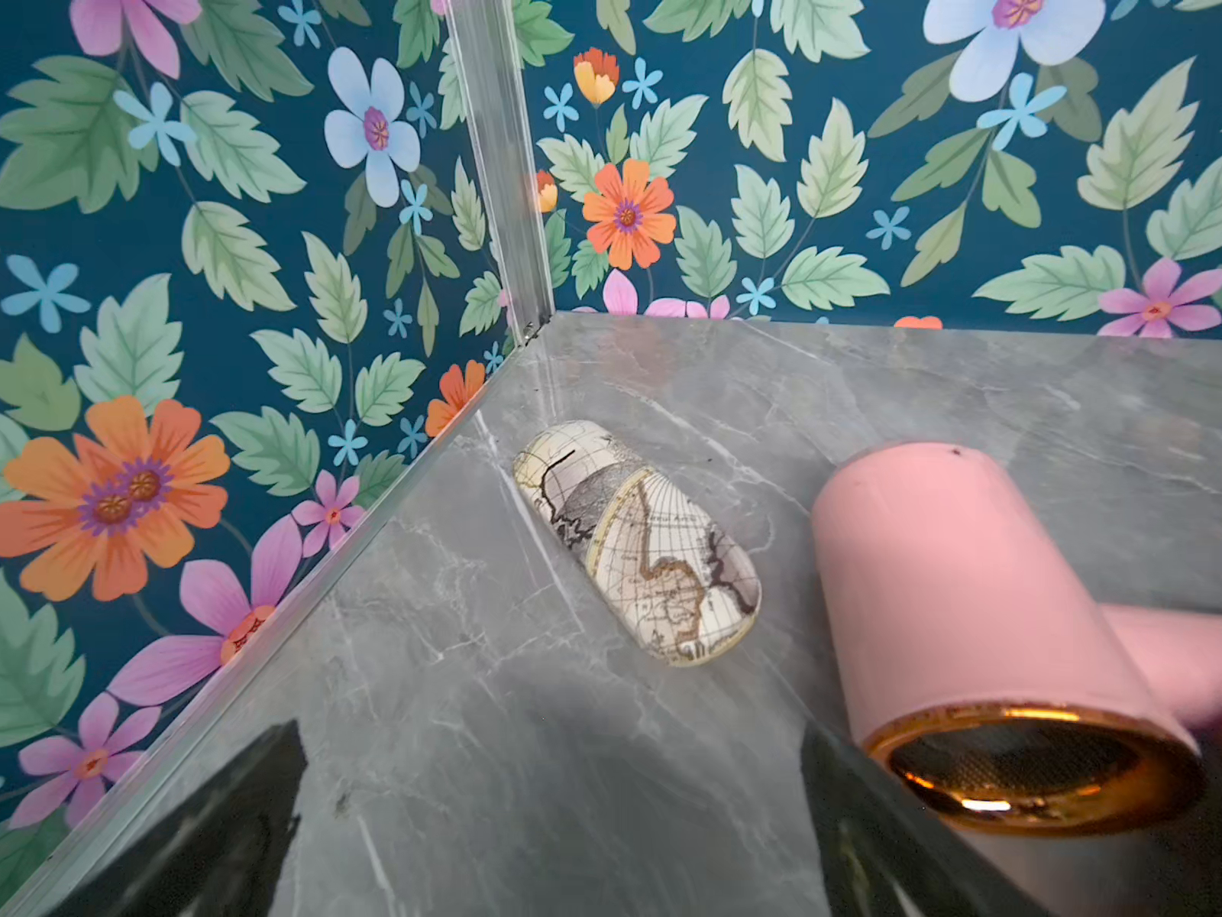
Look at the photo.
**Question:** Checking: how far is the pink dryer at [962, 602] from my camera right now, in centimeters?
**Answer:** Looks like 15.4 cm.

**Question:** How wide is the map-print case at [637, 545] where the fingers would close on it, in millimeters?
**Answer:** 59 mm wide.

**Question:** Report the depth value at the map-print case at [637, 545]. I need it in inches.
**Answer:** It's roughly 9.2 in from the lens.

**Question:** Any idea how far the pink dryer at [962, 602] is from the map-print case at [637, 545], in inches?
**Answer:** I'd say 4.6 in.

